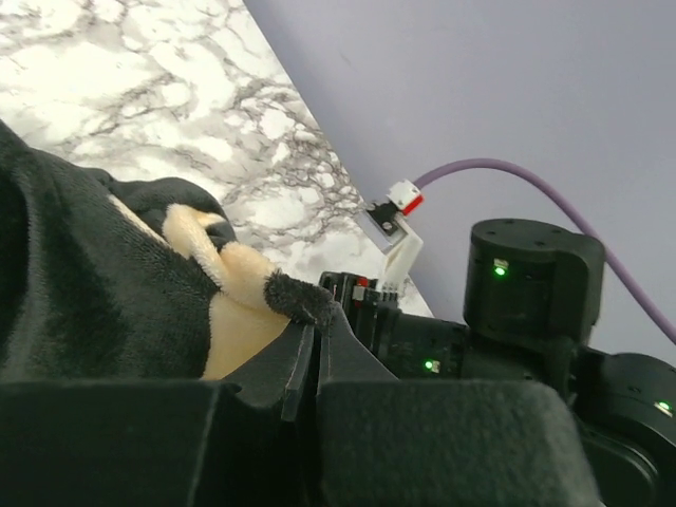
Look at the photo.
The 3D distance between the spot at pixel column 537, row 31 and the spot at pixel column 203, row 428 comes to 49.3 centimetres.
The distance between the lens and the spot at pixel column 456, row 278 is 58.4 centimetres.
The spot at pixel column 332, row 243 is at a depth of 52.5 centimetres.
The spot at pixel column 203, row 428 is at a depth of 3.4 centimetres.
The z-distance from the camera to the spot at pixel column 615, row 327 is 48.0 centimetres.
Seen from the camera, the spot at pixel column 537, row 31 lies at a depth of 41.0 centimetres.
